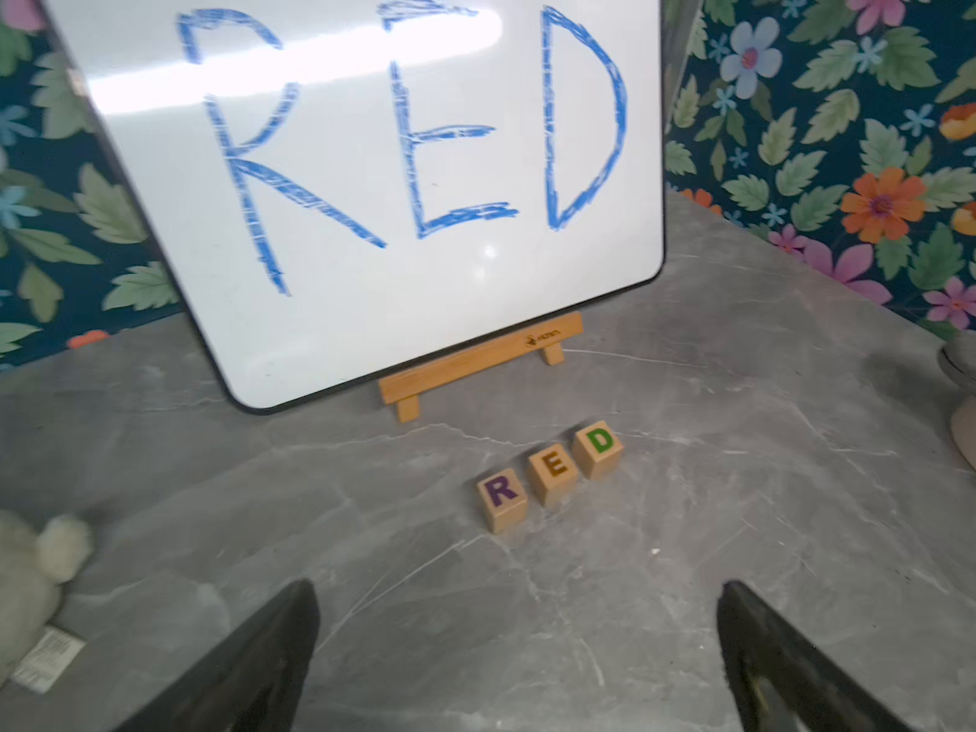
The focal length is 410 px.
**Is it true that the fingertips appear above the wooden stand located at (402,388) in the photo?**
No.

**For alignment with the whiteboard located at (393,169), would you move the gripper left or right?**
Left.

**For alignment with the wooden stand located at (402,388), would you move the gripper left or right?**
Left.

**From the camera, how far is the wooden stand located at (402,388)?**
About 33.6 centimeters.

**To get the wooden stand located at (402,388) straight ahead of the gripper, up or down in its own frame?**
Down.

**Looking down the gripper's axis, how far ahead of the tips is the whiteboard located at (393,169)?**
About 27.3 centimeters.

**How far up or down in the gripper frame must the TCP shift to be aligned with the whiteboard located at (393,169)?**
Up by 7.4 centimeters.

